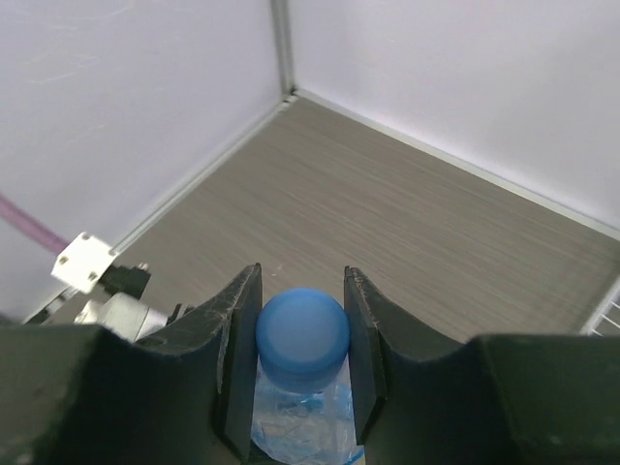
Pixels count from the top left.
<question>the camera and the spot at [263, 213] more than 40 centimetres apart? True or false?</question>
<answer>true</answer>
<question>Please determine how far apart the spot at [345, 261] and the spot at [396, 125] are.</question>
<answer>Around 34.2 centimetres.</answer>
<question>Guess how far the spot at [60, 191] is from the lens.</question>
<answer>58.8 centimetres or so.</answer>
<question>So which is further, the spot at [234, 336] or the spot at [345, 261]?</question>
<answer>I think the spot at [345, 261].</answer>
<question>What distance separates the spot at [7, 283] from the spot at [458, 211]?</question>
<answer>I get 75.3 centimetres.</answer>
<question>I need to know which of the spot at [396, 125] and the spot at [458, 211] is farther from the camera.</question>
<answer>That would be the spot at [396, 125].</answer>
